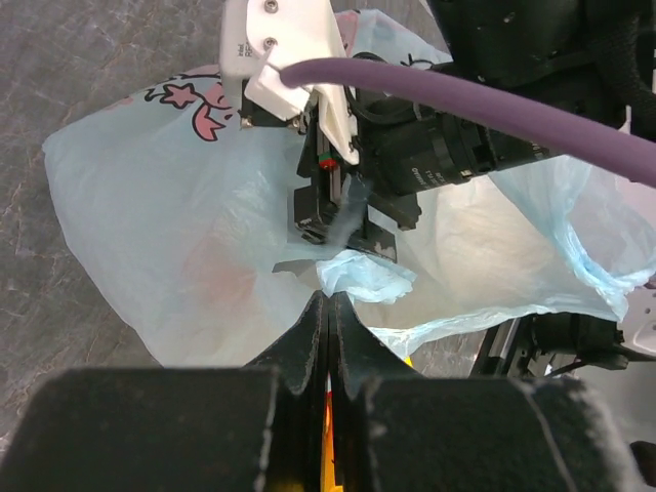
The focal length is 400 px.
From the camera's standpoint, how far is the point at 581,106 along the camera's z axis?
0.161 meters

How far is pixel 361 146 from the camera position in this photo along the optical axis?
205 mm

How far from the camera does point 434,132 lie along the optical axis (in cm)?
19.4

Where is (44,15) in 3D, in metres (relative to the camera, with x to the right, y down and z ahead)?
(-0.235, -0.188, 0.323)

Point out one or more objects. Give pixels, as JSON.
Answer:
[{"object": "film", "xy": [359, 276]}]

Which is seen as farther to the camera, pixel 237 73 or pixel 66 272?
pixel 66 272

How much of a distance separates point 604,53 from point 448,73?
0.185 ft

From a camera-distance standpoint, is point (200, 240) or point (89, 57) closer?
point (200, 240)

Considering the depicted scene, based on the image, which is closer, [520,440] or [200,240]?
[520,440]

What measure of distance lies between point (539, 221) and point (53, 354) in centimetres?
35.1

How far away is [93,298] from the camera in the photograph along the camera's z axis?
1.021 feet

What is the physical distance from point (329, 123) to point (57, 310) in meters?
0.256

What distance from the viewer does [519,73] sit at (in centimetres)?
15.1

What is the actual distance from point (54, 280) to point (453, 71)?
1.014 ft

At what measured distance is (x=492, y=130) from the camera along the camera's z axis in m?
0.182

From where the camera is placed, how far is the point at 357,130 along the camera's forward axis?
20.8 centimetres

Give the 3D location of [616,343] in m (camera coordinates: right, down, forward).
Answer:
(0.322, 0.110, 0.453)

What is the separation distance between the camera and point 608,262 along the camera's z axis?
0.253m
